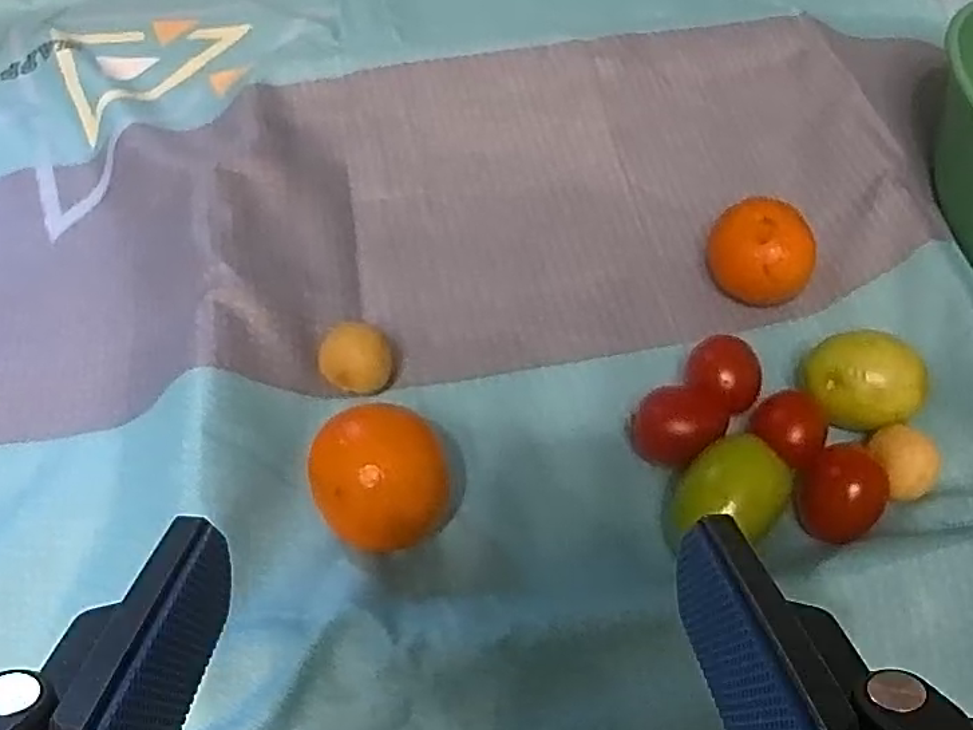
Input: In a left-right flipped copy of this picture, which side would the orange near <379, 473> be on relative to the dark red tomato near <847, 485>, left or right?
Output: right
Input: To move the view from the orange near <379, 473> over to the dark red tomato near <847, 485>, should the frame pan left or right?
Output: right
